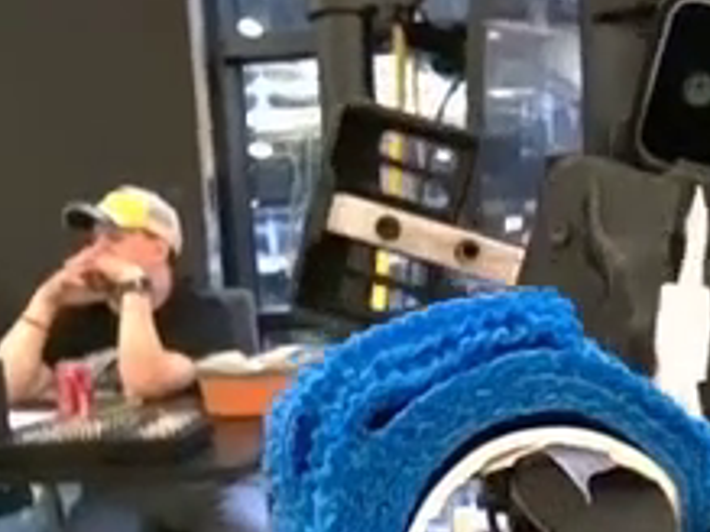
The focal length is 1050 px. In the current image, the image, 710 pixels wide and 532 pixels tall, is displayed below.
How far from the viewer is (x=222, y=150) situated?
320.6cm

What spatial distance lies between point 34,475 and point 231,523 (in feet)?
2.170

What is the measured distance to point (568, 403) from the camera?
108 mm

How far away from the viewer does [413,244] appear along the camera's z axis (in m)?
0.281

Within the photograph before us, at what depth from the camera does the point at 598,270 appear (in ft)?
0.795

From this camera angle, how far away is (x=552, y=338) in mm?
112

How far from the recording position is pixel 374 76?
903mm

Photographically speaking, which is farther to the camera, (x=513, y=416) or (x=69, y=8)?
(x=69, y=8)

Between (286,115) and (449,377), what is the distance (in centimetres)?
310.8

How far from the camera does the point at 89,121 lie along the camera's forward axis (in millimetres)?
3238

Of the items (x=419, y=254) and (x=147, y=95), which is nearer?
(x=419, y=254)

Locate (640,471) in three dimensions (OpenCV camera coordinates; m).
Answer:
(0.028, 0.020, 0.100)

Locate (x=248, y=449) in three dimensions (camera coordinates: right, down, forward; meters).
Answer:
(-0.171, 0.309, 1.814)

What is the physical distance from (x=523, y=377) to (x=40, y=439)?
183.4 centimetres

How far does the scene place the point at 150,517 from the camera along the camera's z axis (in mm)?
2451

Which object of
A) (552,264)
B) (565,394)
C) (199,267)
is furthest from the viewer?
(199,267)

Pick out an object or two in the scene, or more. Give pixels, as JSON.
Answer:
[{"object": "seated person", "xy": [115, 326]}]

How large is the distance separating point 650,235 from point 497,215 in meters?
0.082
